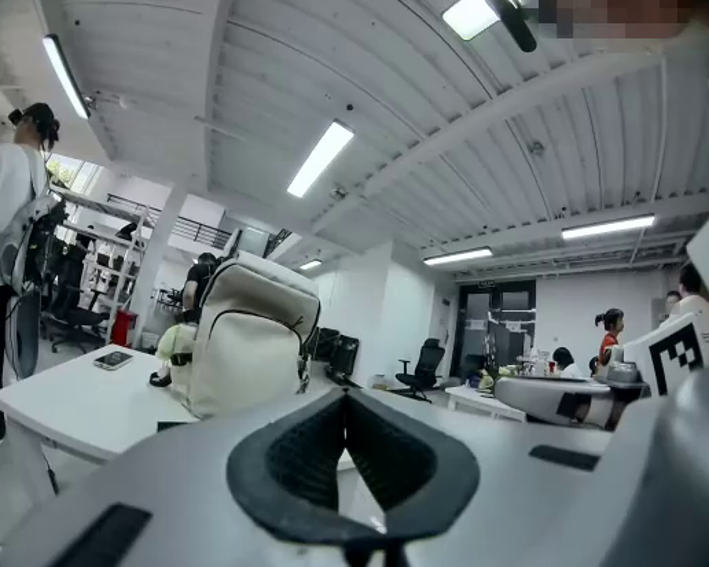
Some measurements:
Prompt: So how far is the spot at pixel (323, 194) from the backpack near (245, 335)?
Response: 2.99m

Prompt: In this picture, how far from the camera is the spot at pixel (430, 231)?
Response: 3.51m

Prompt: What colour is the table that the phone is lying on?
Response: white

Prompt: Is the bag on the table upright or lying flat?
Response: upright

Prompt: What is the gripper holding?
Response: nothing

